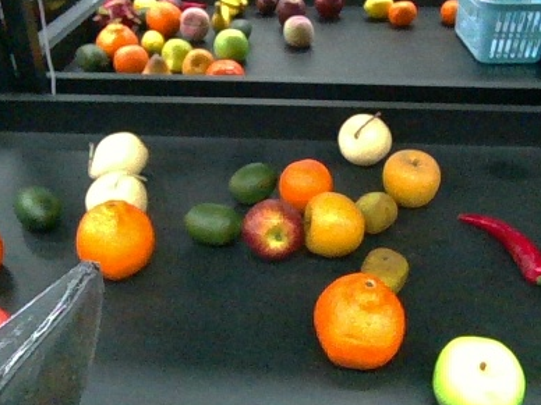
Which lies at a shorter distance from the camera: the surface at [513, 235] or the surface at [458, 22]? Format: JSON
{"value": "surface at [513, 235]"}

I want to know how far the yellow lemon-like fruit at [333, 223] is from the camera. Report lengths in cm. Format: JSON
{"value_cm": 72.4}

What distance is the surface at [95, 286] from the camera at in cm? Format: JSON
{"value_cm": 9.7}

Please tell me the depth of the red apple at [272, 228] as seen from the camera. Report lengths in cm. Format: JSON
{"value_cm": 72.1}

